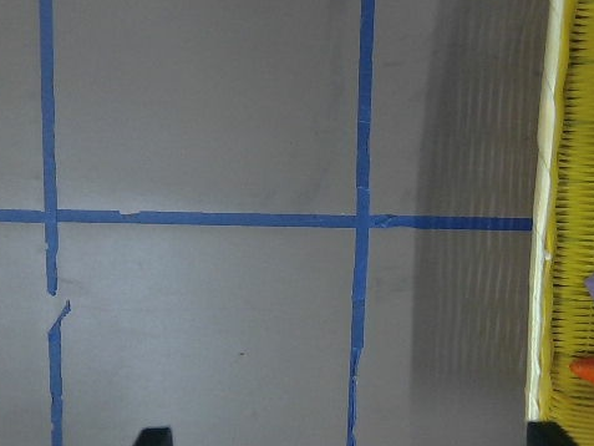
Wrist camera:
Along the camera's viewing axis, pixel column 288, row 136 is 445 mm out.
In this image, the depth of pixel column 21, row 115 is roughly 450 mm.
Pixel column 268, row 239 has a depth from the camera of 455 mm.
